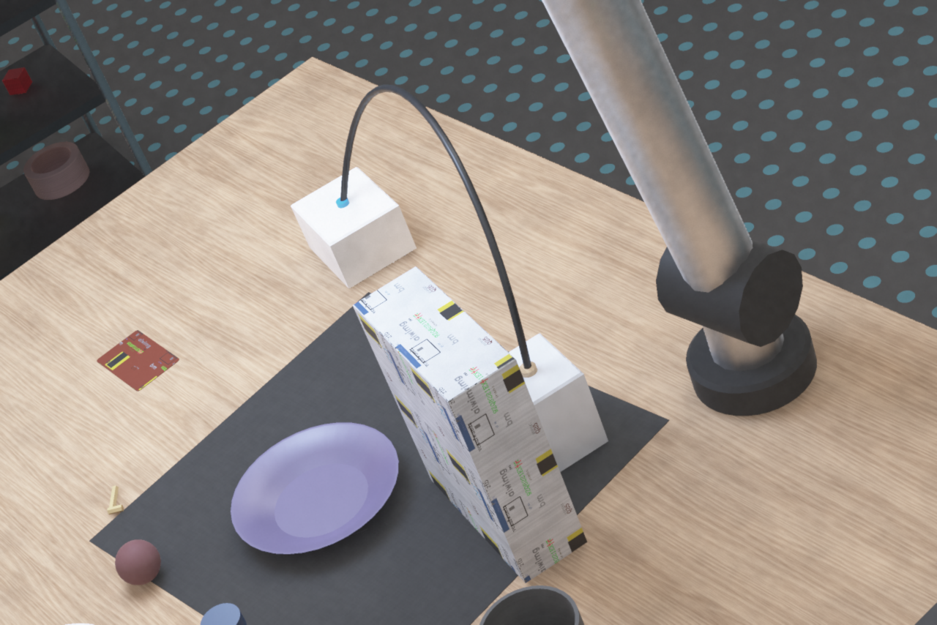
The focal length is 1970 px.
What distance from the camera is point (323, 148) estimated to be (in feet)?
7.154

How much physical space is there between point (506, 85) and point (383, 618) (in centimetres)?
182.4

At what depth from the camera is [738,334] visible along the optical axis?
159.9cm

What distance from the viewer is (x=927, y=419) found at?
1599mm

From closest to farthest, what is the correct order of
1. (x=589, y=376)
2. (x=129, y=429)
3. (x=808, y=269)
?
(x=589, y=376) → (x=129, y=429) → (x=808, y=269)

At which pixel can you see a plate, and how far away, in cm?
(314, 488), 175.4 cm

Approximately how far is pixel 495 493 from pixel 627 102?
0.322 meters

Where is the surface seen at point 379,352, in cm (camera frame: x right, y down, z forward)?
(-7.3, 3.3, 160.3)

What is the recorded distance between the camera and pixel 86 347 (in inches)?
80.01

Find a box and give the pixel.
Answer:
[472,422]

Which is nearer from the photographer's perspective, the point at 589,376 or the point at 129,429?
the point at 589,376

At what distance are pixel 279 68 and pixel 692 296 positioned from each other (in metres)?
2.096

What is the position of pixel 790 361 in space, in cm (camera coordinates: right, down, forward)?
(27.0, 4.1, 164.7)

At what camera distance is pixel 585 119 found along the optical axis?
3.174 metres

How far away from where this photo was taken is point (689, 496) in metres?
1.615

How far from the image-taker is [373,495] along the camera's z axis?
171.7 cm

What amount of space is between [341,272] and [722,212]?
0.523 metres

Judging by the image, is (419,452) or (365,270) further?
(365,270)

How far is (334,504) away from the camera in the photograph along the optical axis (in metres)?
1.731
